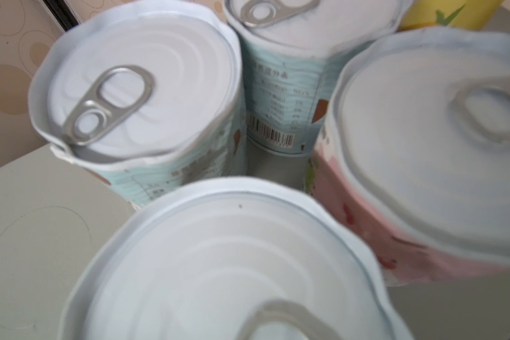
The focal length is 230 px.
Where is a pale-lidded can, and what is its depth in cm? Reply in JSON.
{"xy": [136, 101], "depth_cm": 7.6}
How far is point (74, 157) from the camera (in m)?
0.069
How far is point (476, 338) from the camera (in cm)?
9.5
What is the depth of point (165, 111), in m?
0.074
